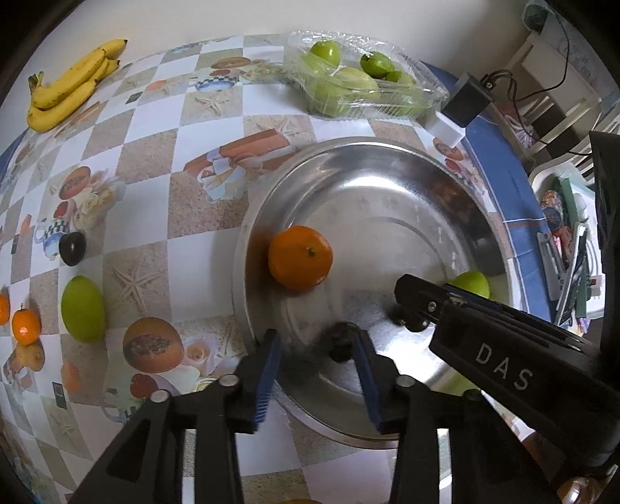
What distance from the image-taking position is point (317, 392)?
0.138 m

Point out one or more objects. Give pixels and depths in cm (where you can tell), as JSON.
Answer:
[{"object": "dark plum", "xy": [341, 342], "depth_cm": 14.5}, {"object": "steel bowl", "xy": [348, 145], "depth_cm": 16.2}, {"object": "green fruit", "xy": [82, 308]}, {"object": "green apple", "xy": [470, 282], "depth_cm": 15.8}]

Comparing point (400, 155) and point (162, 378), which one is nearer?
point (162, 378)

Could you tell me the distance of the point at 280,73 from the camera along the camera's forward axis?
214 millimetres

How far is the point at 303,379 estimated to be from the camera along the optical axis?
139 mm

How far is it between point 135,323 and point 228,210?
11.0 centimetres

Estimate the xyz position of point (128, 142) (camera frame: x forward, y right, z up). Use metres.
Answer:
(0.159, -0.188, 0.132)

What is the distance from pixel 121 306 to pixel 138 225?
0.064 meters

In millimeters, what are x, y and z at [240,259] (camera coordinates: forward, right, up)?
(128, -41, 8)

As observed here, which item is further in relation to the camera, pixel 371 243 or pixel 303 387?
pixel 371 243

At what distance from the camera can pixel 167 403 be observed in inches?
2.42

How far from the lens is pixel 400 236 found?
189 millimetres

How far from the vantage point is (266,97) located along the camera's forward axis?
0.200 m

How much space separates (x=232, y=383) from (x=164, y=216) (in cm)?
14.3

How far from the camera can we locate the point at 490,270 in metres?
0.182

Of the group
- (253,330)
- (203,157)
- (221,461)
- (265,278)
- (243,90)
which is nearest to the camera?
(221,461)

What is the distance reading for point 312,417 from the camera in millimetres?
115

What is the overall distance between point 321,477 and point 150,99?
0.412 metres
